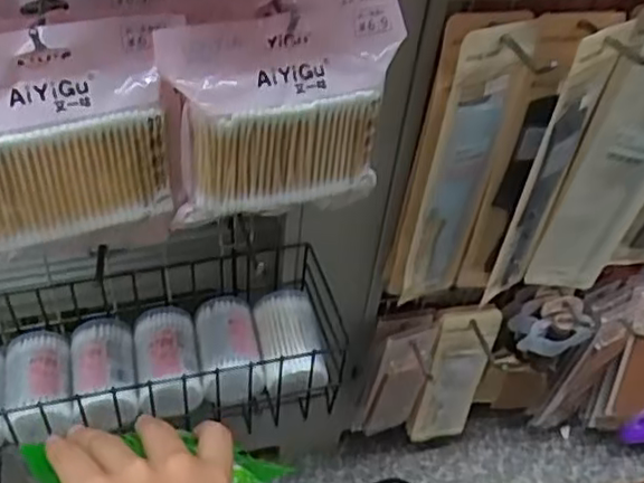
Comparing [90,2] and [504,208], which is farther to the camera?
[504,208]

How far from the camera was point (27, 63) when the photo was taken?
0.352 meters

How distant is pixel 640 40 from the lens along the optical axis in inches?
21.93

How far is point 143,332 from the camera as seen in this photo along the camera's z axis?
0.624 metres

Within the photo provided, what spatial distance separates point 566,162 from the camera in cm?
61.3

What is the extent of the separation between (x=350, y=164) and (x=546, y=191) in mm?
252

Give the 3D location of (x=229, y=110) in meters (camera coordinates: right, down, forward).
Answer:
(-0.051, -0.072, 0.387)

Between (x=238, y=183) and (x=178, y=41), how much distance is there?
93mm

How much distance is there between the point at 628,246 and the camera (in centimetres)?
72.8

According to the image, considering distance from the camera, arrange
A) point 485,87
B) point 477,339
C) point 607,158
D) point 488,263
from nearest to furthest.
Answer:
point 485,87, point 607,158, point 488,263, point 477,339

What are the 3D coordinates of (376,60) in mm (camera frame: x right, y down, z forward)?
(31, -104, 410)

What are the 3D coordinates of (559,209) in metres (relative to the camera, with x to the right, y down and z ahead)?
(0.210, -0.029, 0.655)

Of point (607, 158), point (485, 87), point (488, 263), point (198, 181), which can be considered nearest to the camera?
point (198, 181)

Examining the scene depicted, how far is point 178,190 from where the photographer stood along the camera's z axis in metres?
0.440

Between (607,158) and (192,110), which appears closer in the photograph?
(192,110)

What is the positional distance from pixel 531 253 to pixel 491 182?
0.346 feet

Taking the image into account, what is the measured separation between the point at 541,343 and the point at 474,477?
0.252 meters

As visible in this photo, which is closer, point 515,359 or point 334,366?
point 334,366

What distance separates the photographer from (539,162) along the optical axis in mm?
594

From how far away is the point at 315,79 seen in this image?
15.81 inches

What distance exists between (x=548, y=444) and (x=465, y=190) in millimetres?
495

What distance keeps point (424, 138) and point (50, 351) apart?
14.17 inches

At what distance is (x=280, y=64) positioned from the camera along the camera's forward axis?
39.3cm
